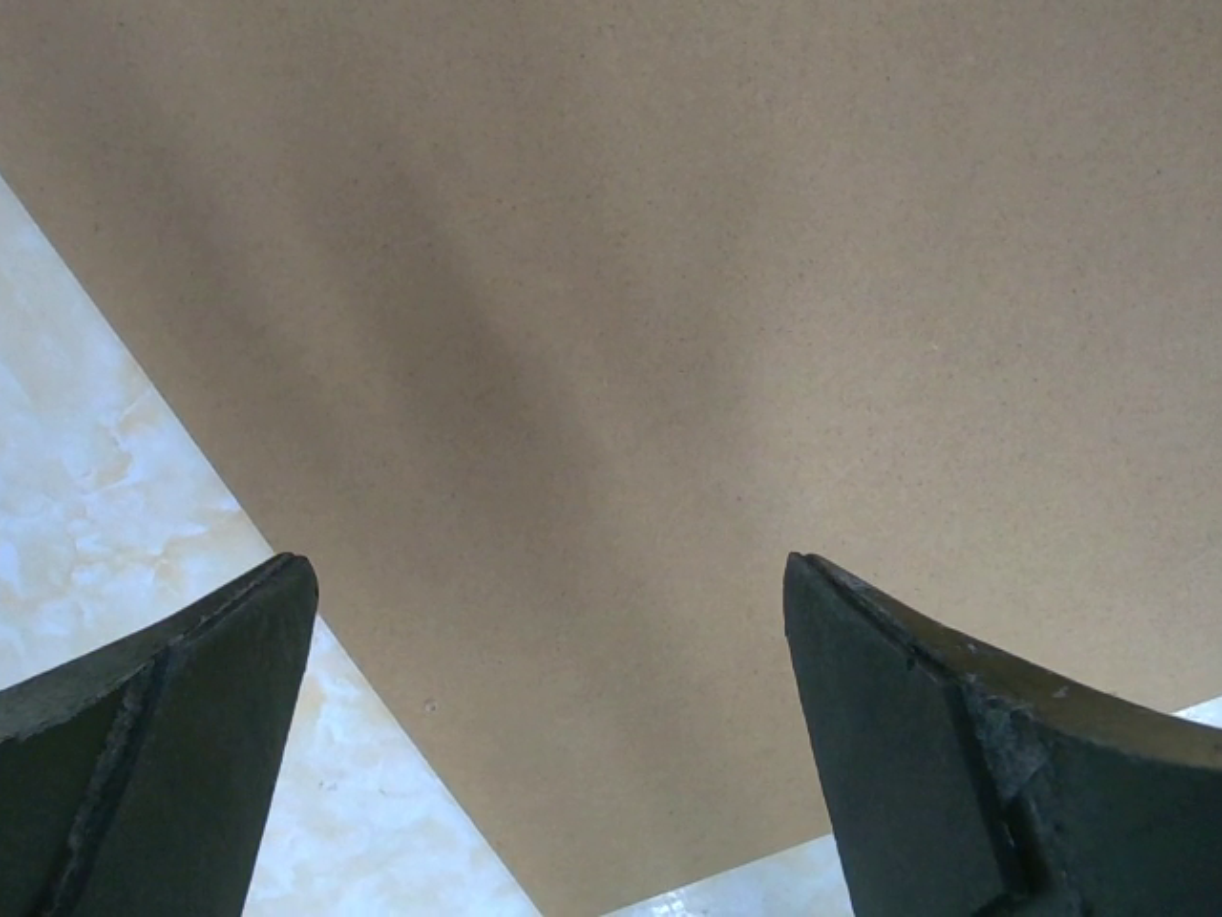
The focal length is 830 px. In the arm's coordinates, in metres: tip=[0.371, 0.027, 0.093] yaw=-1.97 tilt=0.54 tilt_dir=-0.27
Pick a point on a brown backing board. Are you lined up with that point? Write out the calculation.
Brown backing board: pixel (613, 297)
Spot straight below the gripper: (568, 440)
Offset right in the image ≈ 0.010 m
Offset up in the image ≈ 0.037 m
Image right, in the arm's axes = (cos(yaw), sin(yaw)) = (cos(-1.97), sin(-1.97)) = (-0.389, -0.921)
Image up, in the arm's axes = (-sin(yaw), cos(yaw)) = (0.921, -0.389)
Move = offset right · image right + offset up · image up = 0.010 · (-0.389, -0.921) + 0.037 · (0.921, -0.389) = (0.030, -0.024) m
Goal = tip + move = (0.371, 0.027) + (0.030, -0.024) = (0.401, 0.003) m
Length of the move = √(0.030² + (-0.024)²) = 0.038 m
Lined up (within 0.02 m)? 0.038 ≥ 0.02, so no
